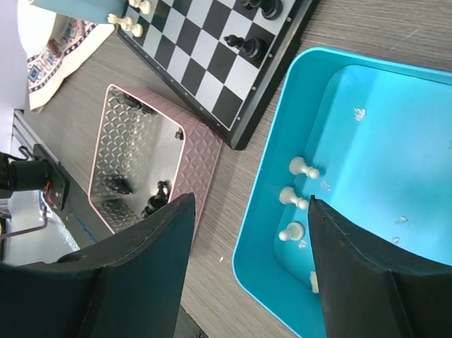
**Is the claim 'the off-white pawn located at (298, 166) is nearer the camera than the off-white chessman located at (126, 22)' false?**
no

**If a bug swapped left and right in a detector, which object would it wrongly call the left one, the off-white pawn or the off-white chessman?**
the off-white pawn

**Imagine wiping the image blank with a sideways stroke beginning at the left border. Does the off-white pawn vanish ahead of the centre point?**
no

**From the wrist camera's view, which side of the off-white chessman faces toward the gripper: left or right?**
right

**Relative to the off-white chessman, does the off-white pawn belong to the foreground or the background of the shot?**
the foreground

